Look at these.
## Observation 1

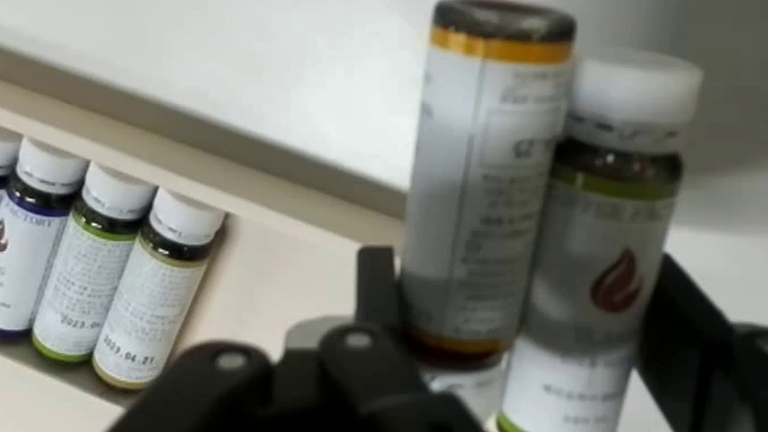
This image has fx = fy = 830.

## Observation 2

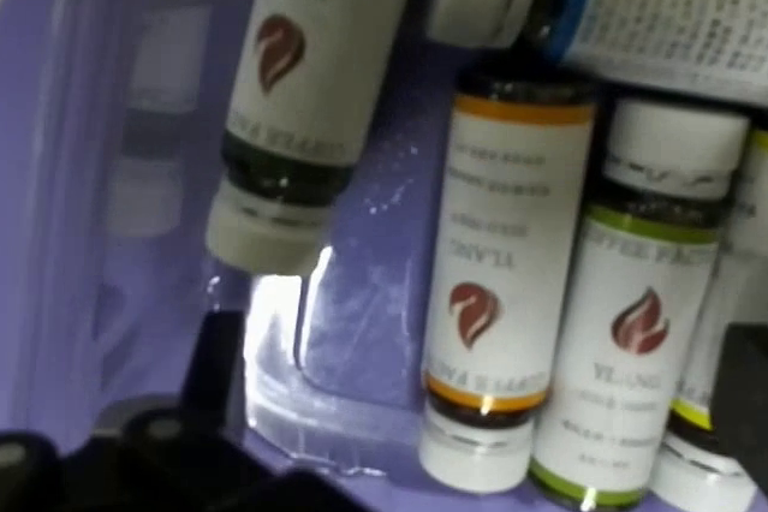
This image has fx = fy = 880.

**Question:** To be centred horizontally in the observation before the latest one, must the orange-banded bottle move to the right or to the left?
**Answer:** Left.

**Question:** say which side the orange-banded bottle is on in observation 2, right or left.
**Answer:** Right.

